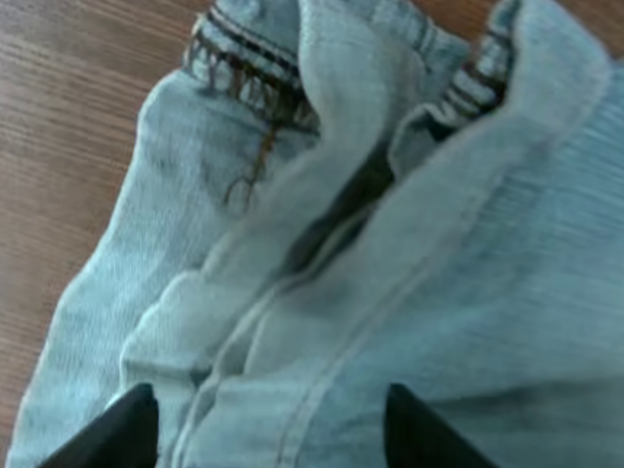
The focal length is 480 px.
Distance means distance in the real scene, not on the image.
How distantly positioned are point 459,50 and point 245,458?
14.7 cm

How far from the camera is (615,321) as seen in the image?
0.190 meters

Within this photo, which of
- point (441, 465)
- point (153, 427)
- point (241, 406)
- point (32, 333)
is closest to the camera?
point (441, 465)

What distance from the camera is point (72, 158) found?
0.492ft

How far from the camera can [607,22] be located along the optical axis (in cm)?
18.6

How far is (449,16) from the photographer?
0.558 feet

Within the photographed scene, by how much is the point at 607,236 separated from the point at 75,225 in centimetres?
18.9

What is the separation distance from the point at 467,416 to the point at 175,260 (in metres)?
0.120

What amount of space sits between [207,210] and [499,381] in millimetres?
123

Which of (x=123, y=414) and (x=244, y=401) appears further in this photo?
(x=244, y=401)

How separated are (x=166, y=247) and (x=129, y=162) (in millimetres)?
33

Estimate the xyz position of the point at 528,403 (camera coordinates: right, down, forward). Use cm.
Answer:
(8.2, 6.5, 18.5)

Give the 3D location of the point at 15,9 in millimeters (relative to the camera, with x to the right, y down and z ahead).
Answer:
(-89, -68, 135)

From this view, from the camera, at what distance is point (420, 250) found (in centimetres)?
14.2

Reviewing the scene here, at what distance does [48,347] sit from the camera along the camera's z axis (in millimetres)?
155

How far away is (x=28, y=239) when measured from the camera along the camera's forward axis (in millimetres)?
153

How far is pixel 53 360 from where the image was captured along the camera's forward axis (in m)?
0.155

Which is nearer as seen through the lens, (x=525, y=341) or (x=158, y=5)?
(x=158, y=5)

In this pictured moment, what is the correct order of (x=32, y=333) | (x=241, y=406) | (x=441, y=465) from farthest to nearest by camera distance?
(x=32, y=333) → (x=241, y=406) → (x=441, y=465)

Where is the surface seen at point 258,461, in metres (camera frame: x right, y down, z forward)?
(-0.016, 0.067, 0.137)

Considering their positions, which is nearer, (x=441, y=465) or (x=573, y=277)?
(x=441, y=465)

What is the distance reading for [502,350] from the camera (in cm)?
17.6

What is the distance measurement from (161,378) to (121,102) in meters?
0.089
